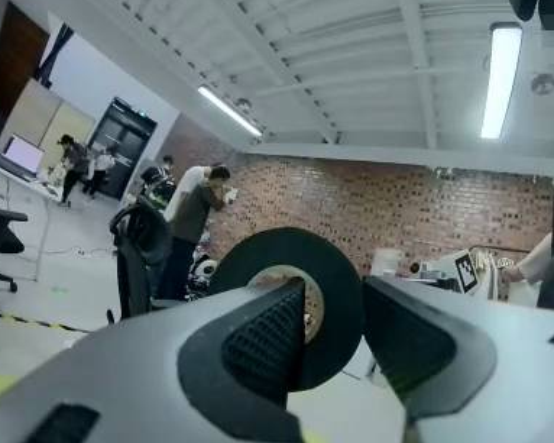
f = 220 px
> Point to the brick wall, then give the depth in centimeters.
<443, 217>, 206 cm
